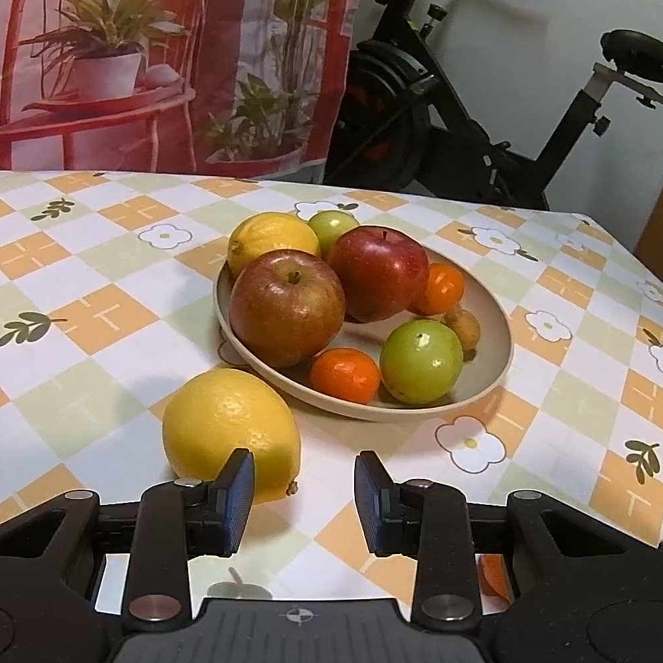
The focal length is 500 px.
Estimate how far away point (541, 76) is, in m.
1.193
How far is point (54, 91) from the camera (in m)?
0.697
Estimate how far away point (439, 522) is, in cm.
8.7
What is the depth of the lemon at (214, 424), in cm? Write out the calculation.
True size: about 5.9 cm
Opposite edges: (165, 409), (299, 452)
Size in the image = sqrt((299 - 165)^2 + (452 - 409)^2) = 141 px
Depth = focal length * true size / size in the image = 500 * 5.9 / 141 = 20.9 cm
